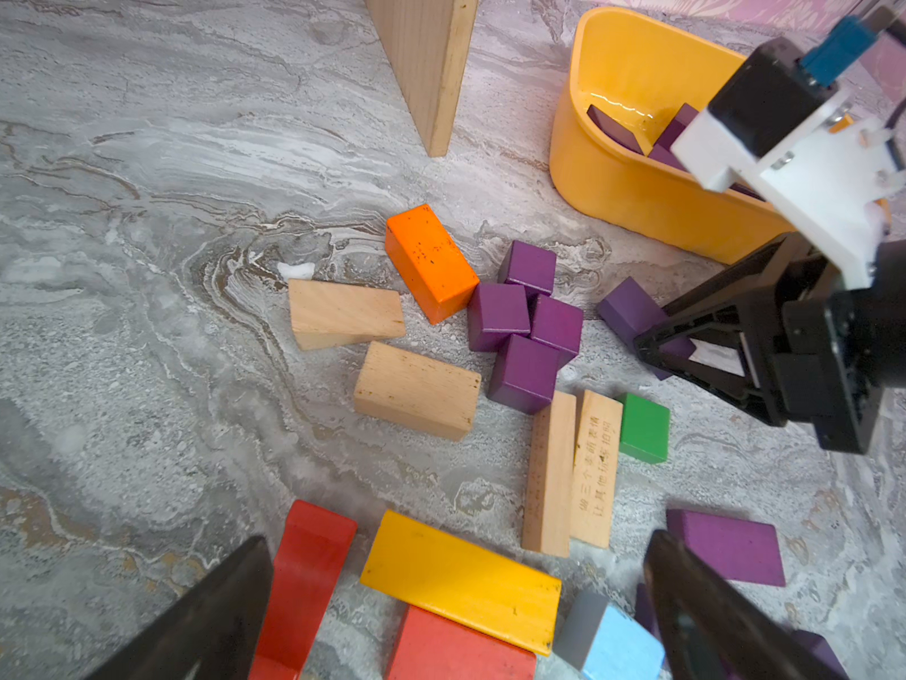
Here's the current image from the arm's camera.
<question>Would cropping away the right half of this picture keep the red block at (x=306, y=583) in view?</question>
<answer>yes</answer>
<question>If a spotlight sweeping sideways lit the red block at (x=306, y=583) first and then the green block at (x=645, y=426), which way was it moving, left or right?</question>
<answer>right</answer>
<question>If a banner gradually covered the image from the bottom up, which of the red block at (x=306, y=583) or the green block at (x=645, y=426) would be hidden first?</question>
<answer>the red block</answer>
<question>If the image were rotated 180 degrees, which side of the green block at (x=645, y=426) would the yellow block at (x=462, y=580) be on, left or right?</question>
<answer>right</answer>
<question>If this photo were turned upside down, which would then appear higher in it: the orange block at (x=429, y=262) or the yellow block at (x=462, y=580)?</question>
<answer>the yellow block</answer>
